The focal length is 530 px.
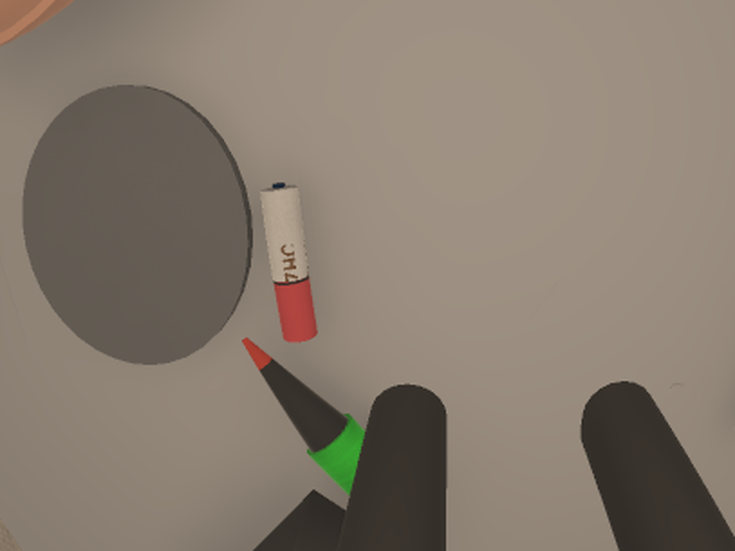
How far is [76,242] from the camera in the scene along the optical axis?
162 millimetres

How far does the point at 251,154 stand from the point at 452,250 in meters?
0.064

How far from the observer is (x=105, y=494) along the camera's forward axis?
203mm

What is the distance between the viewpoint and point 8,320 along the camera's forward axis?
0.602 ft

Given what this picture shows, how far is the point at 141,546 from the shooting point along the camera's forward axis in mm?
210

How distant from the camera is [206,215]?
152 millimetres

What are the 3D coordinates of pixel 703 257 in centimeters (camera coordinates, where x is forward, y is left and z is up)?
(13.4, -9.8, 0.7)

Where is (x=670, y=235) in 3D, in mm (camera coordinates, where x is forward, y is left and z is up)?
(134, -86, 13)

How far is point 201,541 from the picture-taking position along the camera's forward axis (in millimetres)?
201

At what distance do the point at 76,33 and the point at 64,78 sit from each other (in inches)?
0.60

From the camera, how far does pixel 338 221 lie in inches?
5.90

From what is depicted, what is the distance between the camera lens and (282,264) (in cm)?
14.5
